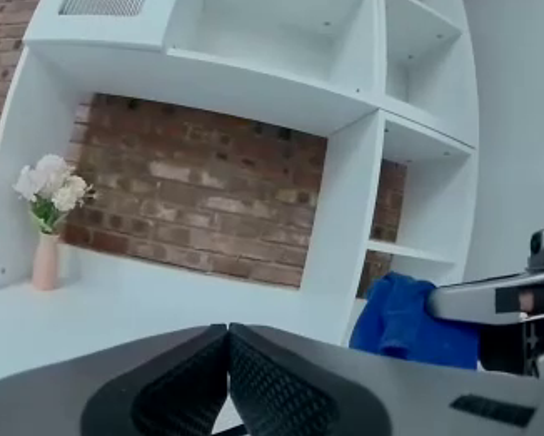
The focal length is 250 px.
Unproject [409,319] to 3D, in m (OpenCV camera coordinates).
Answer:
(0.116, 0.085, 0.199)

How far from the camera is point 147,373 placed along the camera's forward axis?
65 mm

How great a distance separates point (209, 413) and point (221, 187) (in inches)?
24.99

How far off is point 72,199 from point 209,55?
14.15 inches

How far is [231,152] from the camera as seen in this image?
691mm

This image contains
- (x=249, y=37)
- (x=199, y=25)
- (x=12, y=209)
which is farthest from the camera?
(x=249, y=37)

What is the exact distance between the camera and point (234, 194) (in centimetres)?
70.2

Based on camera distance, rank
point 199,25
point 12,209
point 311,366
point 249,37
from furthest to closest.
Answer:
point 249,37 → point 199,25 → point 12,209 → point 311,366

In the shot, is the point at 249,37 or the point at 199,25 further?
the point at 249,37

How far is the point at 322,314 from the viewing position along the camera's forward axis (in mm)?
533

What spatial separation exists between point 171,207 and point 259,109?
0.357 metres

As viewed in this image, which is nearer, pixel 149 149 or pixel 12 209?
pixel 12 209

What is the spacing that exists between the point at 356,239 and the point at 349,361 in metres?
0.411

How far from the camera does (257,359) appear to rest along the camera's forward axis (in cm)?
8.9

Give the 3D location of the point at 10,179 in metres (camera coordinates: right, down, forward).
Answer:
(-0.509, -0.068, 0.335)

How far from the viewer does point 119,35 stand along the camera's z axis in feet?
1.032

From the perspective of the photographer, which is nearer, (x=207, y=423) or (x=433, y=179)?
(x=207, y=423)

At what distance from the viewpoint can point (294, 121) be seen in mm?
593

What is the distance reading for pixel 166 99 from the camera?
21.68 inches

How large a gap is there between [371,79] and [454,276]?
45.7 centimetres

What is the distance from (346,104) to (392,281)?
0.364m

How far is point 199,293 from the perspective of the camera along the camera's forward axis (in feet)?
2.020

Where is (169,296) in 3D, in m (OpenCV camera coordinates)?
(-0.255, 0.205, 0.597)
